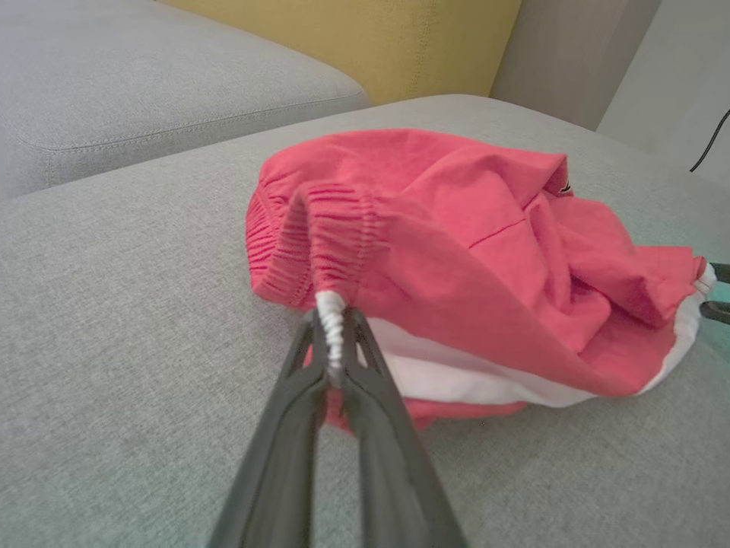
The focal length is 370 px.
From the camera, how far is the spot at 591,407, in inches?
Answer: 6.9 inches
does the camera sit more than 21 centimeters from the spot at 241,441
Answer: No
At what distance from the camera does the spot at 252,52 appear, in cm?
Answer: 63.9 centimeters
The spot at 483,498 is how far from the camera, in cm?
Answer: 13.4 centimeters
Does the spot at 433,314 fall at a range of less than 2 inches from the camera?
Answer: No
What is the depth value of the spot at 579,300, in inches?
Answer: 7.5 inches
